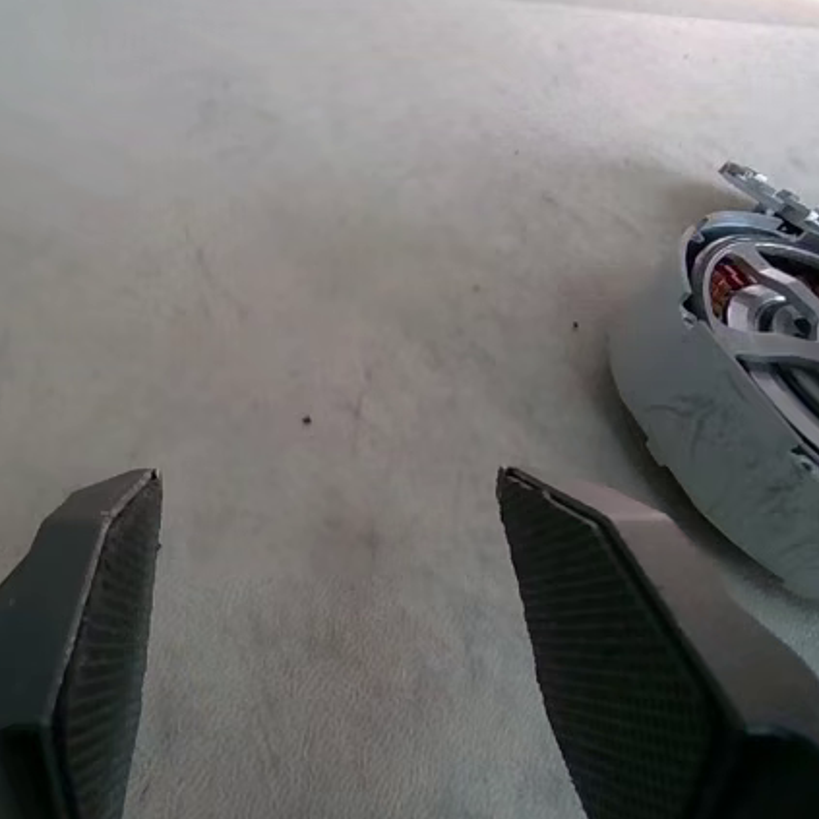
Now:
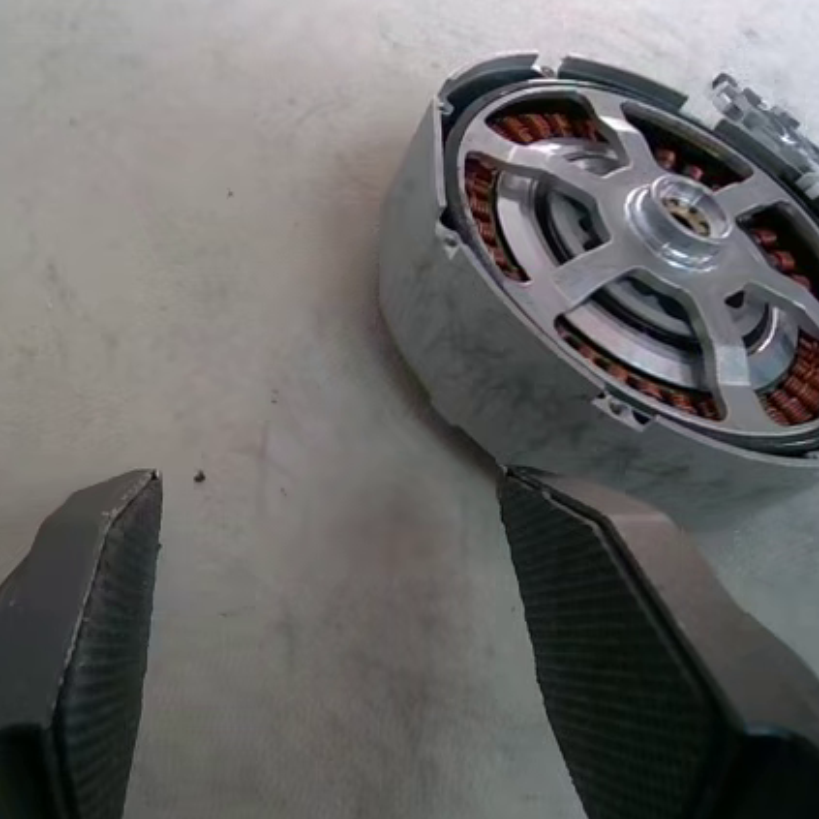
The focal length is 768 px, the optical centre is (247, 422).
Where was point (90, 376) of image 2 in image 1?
[219, 339]
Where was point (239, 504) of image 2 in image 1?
[331, 453]
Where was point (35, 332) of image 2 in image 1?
[179, 299]
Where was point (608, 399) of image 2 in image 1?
moved
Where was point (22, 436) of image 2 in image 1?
[164, 373]
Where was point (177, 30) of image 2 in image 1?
[306, 90]
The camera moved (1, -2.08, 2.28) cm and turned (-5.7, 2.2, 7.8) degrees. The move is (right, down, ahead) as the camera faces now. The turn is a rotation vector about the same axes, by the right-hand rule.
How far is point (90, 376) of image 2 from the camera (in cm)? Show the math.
Same point in image 1: (219, 339)
Lens distortion: small
Corrected for the turn = (219, 339) rotated by (5.7, -2.2, -7.8) degrees = (172, 267)
Shift in y = 267 - 376 = -109 px
Pixels from centre = 267 - 422 = -155 px
Depth = (focal length * move down - pixels from centre * move ahead) / shift = (768 * (-2.08) - (-155) * 2.28) / (-109) = (-1597.44 - (-353.4)) / (-109) = -1244.04 / (-109) = 11.4 cm
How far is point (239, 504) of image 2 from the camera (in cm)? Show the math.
Same point in image 1: (331, 453)
Lens distortion: small
Corrected for the turn = (331, 453) rotated by (5.7, -2.2, -7.8) degrees = (300, 367)
Shift in y = 367 - 504 = -137 px
Pixels from centre = 367 - 422 = -55 px
Depth = (focal length * move down - pixels from centre * move ahead) / shift = (768 * (-2.08) - (-55) * 2.28) / (-137) = (-1597.44 - (-125.4)) / (-137) = -1472.04 / (-137) = 10.7 cm
